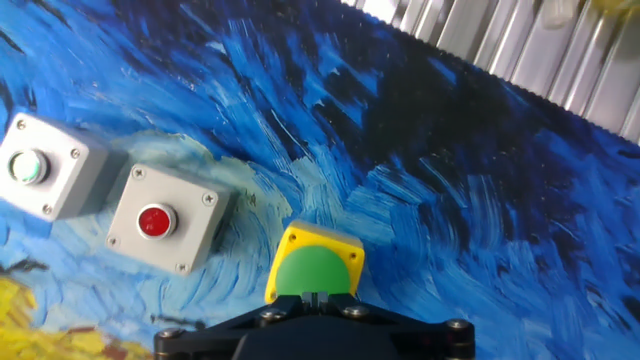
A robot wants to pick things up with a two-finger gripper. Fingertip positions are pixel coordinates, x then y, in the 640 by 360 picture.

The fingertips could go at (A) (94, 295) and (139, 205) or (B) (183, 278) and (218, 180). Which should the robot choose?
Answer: B

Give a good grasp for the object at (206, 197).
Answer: [[151, 267], [180, 164]]

